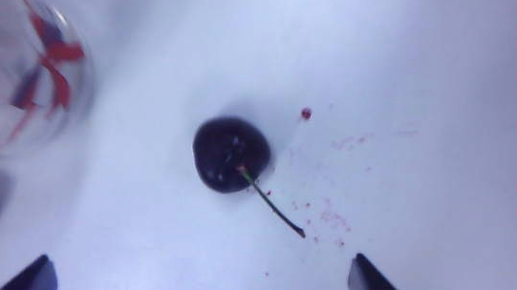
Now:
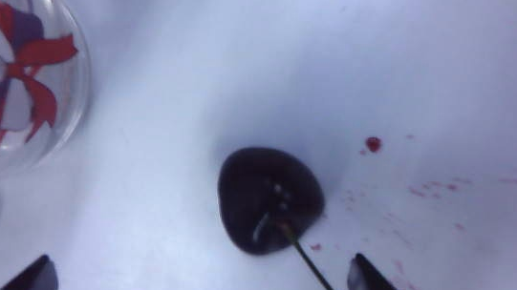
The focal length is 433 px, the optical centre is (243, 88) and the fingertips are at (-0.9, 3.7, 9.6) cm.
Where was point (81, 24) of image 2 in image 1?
[85, 35]
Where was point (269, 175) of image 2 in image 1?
[230, 132]
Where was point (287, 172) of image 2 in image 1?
[242, 130]
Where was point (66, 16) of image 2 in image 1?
[75, 29]
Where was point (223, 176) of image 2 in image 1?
[197, 136]
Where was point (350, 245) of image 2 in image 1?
[293, 189]
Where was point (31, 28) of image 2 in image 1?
[54, 34]
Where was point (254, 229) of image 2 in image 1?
[220, 171]
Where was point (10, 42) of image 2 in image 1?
[43, 41]
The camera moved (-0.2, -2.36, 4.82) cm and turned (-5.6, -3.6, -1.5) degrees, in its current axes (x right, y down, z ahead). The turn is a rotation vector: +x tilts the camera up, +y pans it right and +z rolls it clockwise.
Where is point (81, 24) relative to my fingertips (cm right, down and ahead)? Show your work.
In image 1: (85, 35)
Lens distortion: small
Without the rotation = (85, 35) rotated by (5.6, 3.6, 1.5) degrees = (115, -11)
Parallax in y = -11 - 24 = -35 px
Pixels from centre = -11 - 88 = -99 px
Depth = (focal length * move down - pixels from centre * move ahead) / parallax = (433 * (-2.36) - (-99) * 4.82) / (-35) = (-1021.88 - (-477.18)) / (-35) = -544.7 / (-35) = 15.6 cm
Right of the camera = (x - centre x) * depth / focal length = (81 - 243) * 15.6 / 433 = -5.8 cm
Down from the camera = (y - centre y) * depth / focal length = (24 - 88) * 15.6 / 433 = -2.3 cm
From the fingertips = (right, down, depth) - fingertips = (-5.8, -2.3, 15.6) - (-0.9, 3.7, 9.6) = (-4.9, -6.0, 6.0) cm
Between the fingers? no
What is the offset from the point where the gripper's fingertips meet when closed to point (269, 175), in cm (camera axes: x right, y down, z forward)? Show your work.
In image 1: (230, 132)
Lens distortion: small
Without the rotation = (230, 132) rotated by (5.6, 3.6, 1.5) degrees = (257, 90)
Parallax in y = 90 - 175 = -85 px
Pixels from centre = 90 - 88 = 2 px
Depth = (focal length * move down - pixels from centre * move ahead) / parallax = (433 * (-2.36) - 2 * 4.82) / (-85) = (-1021.88 - 9.64) / (-85) = -1031.52 / (-85) = 12.1 cm
Right of the camera = (x - centre x) * depth / focal length = (269 - 243) * 12.1 / 433 = 0.7 cm
Down from the camera = (y - centre y) * depth / focal length = (175 - 88) * 12.1 / 433 = 2.4 cm
From the fingertips = (right, down, depth) - fingertips = (0.7, 2.4, 12.1) - (-0.9, 3.7, 9.6) = (1.6, -1.3, 2.5) cm
Between the fingers? no
